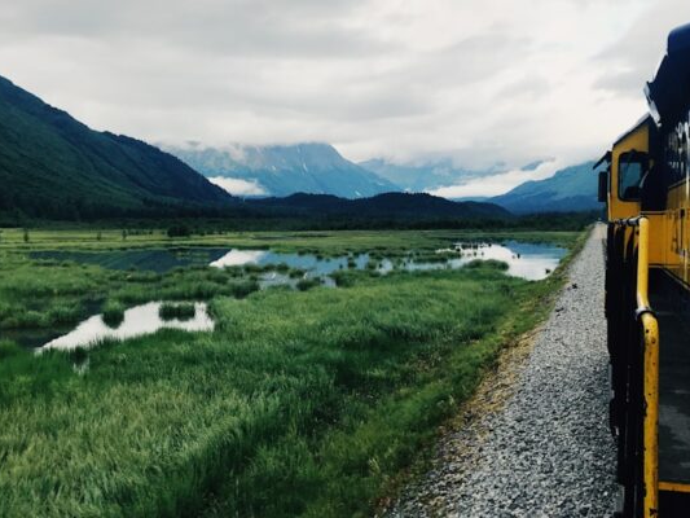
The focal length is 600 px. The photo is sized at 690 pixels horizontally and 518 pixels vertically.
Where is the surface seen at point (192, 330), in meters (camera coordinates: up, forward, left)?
(-2.73, 22.84, 5.82)

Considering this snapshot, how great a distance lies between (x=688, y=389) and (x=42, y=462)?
9596mm

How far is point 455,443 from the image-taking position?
33.5 feet

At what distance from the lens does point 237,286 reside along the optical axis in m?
37.2

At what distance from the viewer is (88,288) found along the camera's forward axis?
37574 mm

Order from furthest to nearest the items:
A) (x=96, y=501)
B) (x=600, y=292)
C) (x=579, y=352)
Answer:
1. (x=600, y=292)
2. (x=579, y=352)
3. (x=96, y=501)

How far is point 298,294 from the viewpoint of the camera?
104 feet

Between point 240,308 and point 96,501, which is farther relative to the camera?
point 240,308

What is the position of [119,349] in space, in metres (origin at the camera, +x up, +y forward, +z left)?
(-2.91, 19.36, 7.30)

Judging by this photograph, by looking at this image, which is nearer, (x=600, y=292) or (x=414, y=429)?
(x=414, y=429)

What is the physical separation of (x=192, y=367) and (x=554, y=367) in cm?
938

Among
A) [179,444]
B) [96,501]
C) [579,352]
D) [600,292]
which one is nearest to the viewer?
[96,501]

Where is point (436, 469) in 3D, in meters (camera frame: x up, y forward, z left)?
(-3.23, 9.32, -1.41)

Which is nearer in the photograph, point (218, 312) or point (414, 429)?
point (414, 429)

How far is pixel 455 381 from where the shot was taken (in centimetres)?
1435

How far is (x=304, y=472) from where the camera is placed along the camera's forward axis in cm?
991

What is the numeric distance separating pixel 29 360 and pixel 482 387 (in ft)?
42.2

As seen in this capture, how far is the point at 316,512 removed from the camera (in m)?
8.52

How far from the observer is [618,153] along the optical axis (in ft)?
51.2

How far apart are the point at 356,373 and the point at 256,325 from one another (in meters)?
7.23

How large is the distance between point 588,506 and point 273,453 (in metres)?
5.35

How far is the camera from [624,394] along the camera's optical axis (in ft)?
16.7

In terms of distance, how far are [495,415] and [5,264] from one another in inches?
1894
